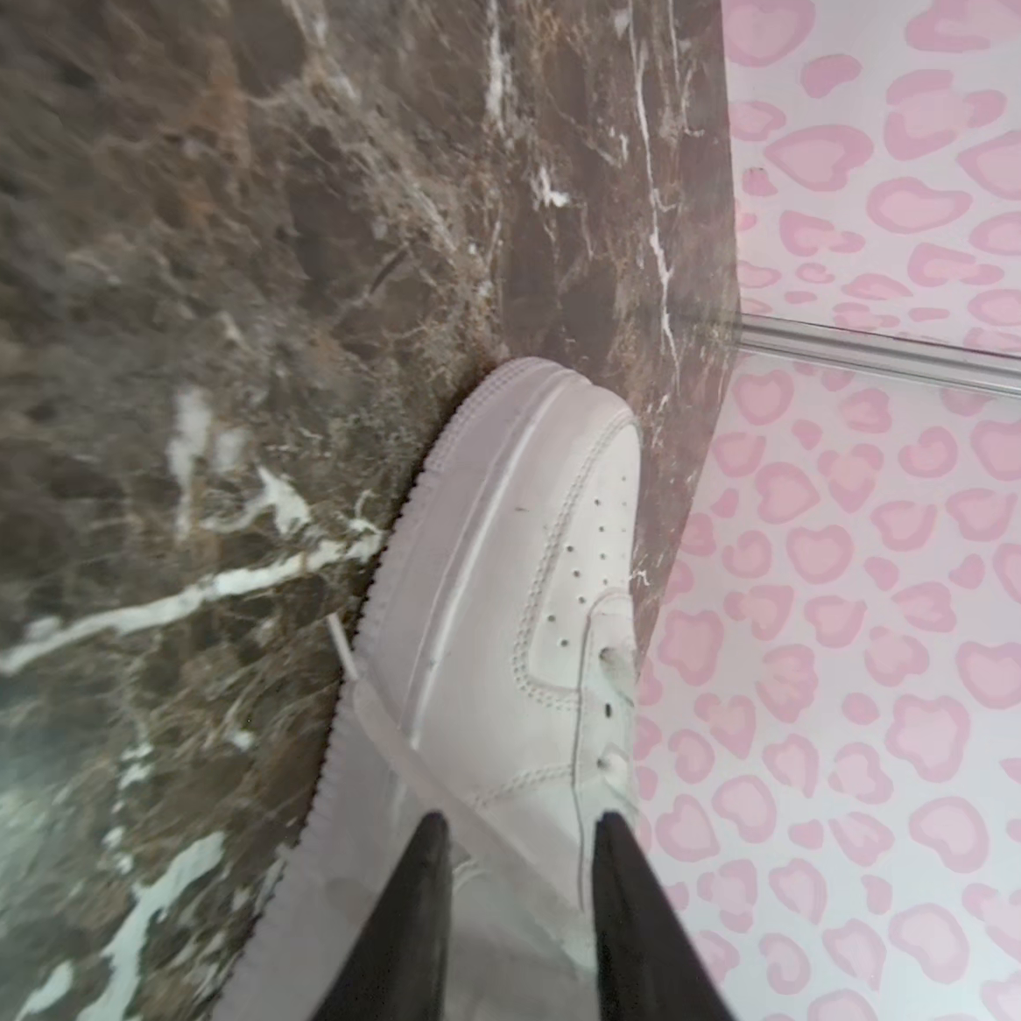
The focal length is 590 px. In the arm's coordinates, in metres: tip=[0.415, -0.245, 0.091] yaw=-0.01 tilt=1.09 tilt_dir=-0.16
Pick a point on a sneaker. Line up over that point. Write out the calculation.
Sneaker: pixel (486, 701)
Going straight down, the gripper lands at: (178, 665)
Offset right in the picture ≈ 0.045 m
Offset up in the picture ≈ -0.034 m
Picture right, in the arm's axes = (cos(yaw), sin(yaw)) = (cos(-0.01), sin(-0.01)) = (1.000, -0.010)
Picture up, in the arm's axes = (-sin(yaw), cos(yaw)) = (0.010, 1.000)
Move = offset right * picture right + offset up * picture up = 0.045 * (1.000, -0.010) + (-0.034) * (0.010, 1.000) = (0.045, -0.034) m
Goal = tip + move = (0.415, -0.245) + (0.045, -0.034) = (0.460, -0.279) m
Distance to move = sqrt(0.045^2 + (-0.034)^2) = 0.056 m
Already lined up (within 0.02 m)? 0.056 >= 0.02, so no
